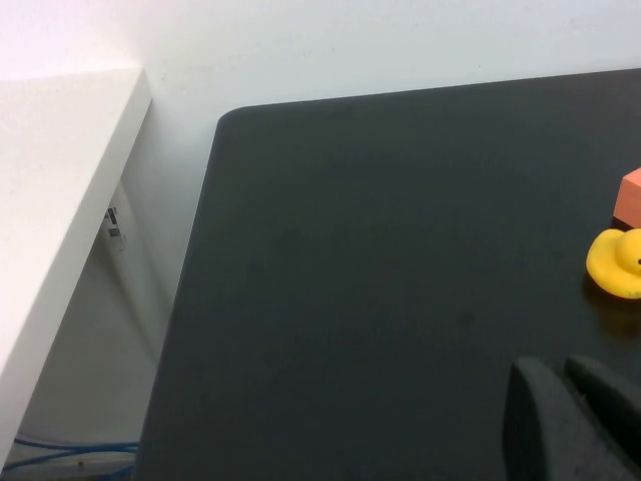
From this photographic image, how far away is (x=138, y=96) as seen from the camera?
2.312 feet

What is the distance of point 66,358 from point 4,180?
2.059ft

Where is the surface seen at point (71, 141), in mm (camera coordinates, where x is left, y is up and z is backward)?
(246, 103, -600)

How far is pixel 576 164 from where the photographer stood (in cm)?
57.3

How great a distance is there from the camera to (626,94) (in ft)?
2.195

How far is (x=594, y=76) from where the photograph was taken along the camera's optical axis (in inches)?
27.85

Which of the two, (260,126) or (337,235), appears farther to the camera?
(260,126)

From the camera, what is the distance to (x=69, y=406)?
1.199 metres

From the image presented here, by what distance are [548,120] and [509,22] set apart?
136 mm

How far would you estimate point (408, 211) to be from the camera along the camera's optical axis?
540 millimetres

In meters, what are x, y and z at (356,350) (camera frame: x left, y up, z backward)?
(-0.023, -0.072, -0.422)

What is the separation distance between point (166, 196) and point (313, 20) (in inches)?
12.65

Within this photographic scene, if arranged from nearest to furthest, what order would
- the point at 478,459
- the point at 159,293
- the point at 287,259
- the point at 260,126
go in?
the point at 478,459
the point at 287,259
the point at 260,126
the point at 159,293

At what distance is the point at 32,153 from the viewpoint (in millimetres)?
586

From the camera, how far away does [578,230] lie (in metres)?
0.499

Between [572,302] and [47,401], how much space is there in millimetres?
1063

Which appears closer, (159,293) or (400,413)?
(400,413)

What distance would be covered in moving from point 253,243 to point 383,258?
0.372 feet

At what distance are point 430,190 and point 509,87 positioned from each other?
0.227m

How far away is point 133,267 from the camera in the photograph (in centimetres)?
85.3

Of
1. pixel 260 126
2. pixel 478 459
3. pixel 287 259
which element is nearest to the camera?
pixel 478 459

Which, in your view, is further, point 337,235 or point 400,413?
point 337,235

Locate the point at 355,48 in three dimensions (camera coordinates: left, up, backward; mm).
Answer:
(-37, 231, -713)
